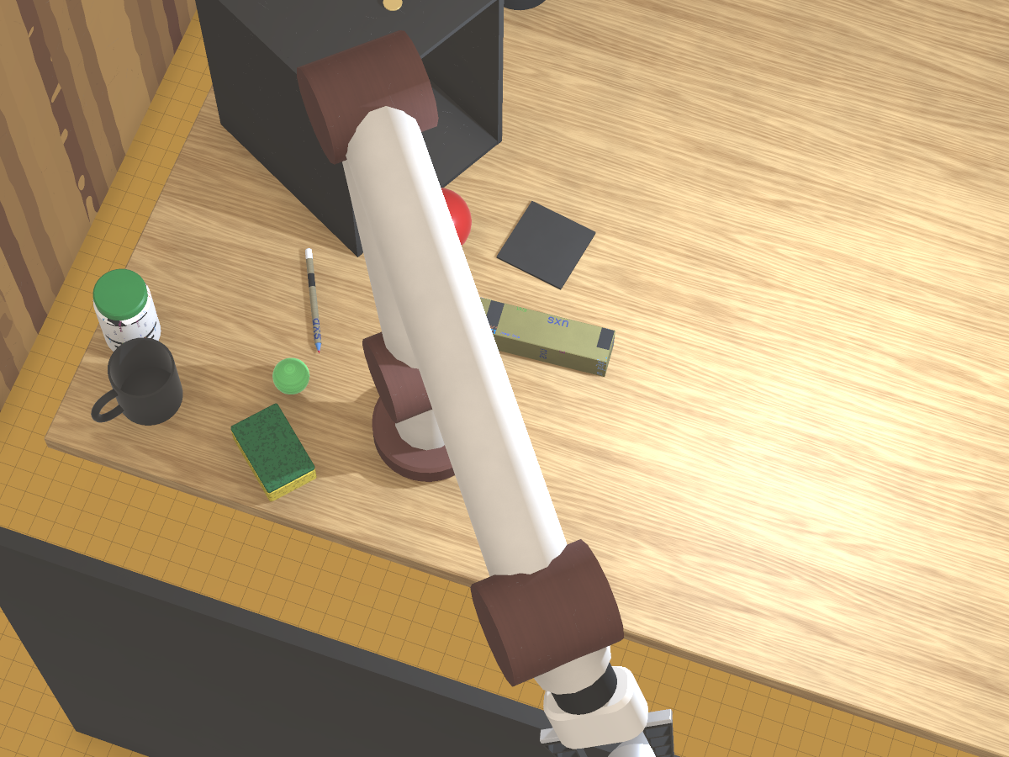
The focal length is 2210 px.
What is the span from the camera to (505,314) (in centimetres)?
260.5

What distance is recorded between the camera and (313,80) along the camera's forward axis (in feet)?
6.80

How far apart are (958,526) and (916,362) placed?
21.2cm

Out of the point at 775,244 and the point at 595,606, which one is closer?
the point at 595,606

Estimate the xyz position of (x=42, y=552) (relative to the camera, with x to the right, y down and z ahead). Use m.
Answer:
(-0.503, 0.189, 2.401)

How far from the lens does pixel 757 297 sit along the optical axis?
2.66m

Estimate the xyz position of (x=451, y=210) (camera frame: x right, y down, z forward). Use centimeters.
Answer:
(-6.3, -20.0, 262.6)

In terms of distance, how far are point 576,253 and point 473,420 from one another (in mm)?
726

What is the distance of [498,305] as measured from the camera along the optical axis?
2609 millimetres

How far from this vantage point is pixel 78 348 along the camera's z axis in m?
3.39

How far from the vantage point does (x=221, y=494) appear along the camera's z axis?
100.43 inches

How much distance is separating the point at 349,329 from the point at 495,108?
324 millimetres

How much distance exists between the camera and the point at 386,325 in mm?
2329

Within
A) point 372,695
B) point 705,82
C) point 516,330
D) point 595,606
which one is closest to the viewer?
point 595,606

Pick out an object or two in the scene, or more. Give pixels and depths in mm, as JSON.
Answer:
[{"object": "mug", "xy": [141, 383], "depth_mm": 2605}, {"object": "tile", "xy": [546, 245], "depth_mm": 2687}]

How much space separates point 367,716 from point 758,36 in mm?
1001

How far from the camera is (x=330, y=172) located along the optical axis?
8.364 feet

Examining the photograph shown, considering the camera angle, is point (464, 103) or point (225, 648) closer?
point (225, 648)
